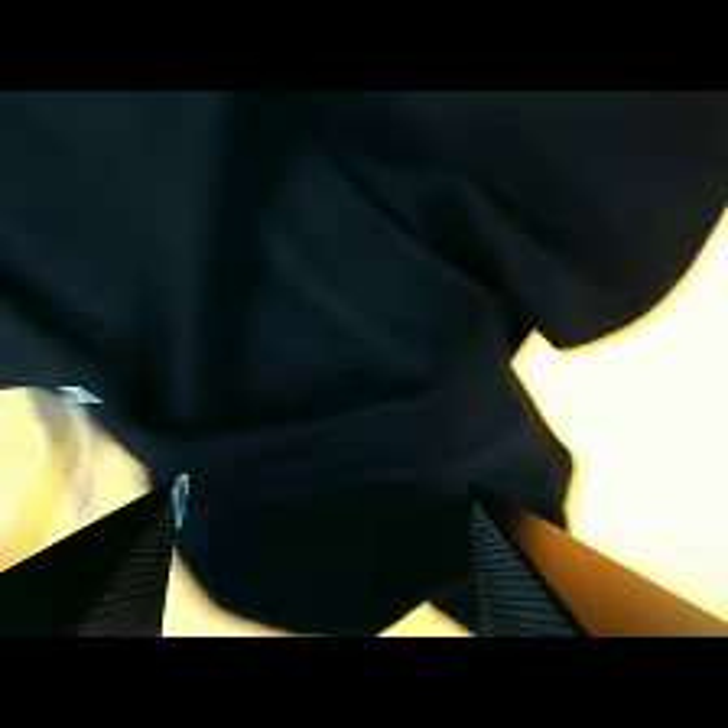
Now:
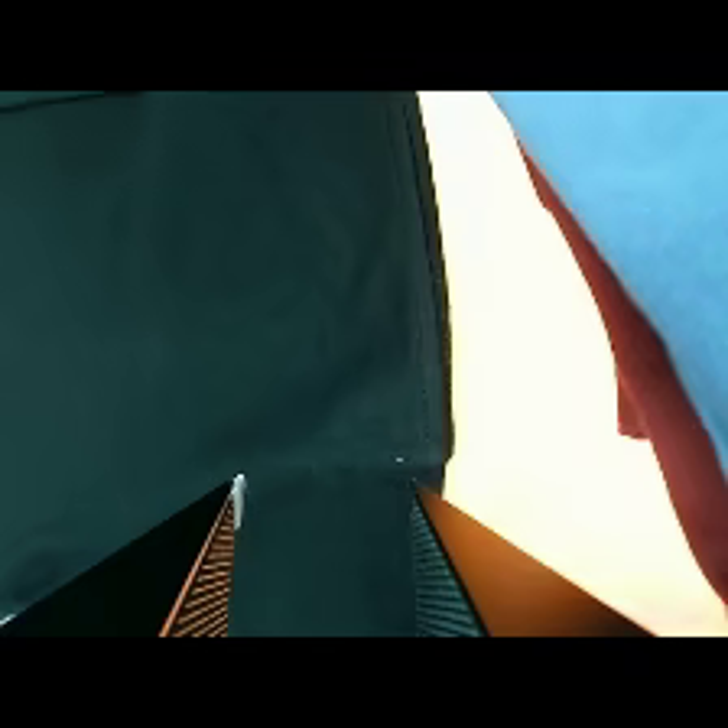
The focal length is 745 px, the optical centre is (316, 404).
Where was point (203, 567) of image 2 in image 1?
on the gripper
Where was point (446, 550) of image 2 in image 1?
on the gripper
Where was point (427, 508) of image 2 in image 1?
on the gripper
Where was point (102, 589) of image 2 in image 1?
on the gripper
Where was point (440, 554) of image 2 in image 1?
on the gripper
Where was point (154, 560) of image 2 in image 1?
on the gripper
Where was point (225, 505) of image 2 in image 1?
on the gripper
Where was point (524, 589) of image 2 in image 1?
on the gripper
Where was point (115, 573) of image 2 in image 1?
on the gripper
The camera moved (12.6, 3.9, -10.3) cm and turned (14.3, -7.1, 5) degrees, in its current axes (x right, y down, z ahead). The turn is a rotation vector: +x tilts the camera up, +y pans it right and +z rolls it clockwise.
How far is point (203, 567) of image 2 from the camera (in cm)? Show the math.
Match in image 1: it moves with the camera, so can't triangulate
Estimated depth ≈ 16.0 cm
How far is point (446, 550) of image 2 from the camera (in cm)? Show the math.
Match in image 1: it moves with the camera, so can't triangulate
Estimated depth ≈ 15.9 cm
